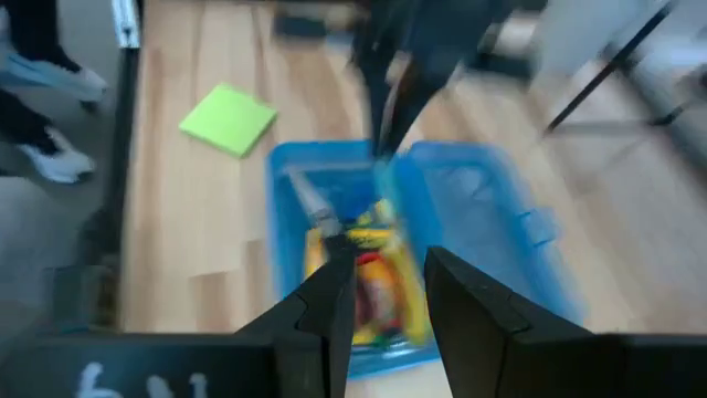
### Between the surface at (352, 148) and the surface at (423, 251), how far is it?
0.129m.

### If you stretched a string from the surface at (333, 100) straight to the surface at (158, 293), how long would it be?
0.292m.

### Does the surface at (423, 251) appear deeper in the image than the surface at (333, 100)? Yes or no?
No.

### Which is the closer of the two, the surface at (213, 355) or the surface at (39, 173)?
The surface at (213, 355).

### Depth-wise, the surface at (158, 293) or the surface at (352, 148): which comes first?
The surface at (158, 293).

